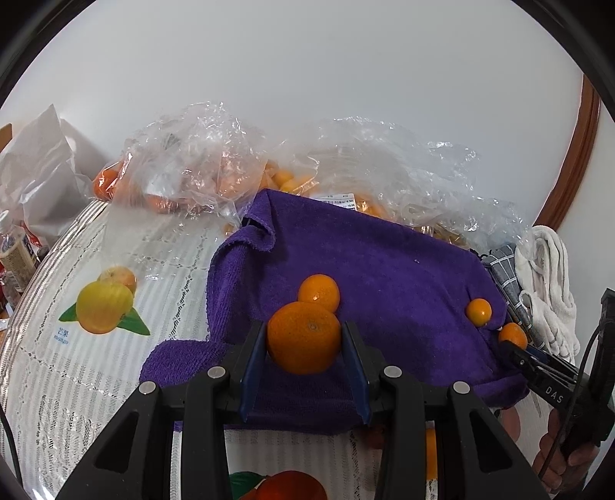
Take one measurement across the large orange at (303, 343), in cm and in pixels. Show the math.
Physical size ≈ 3.6 cm
Edges: (303, 302), (303, 374)
Size in the image = 374 − 302 = 72 px
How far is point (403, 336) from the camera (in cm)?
19.1
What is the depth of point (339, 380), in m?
0.146
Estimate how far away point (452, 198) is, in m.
0.296
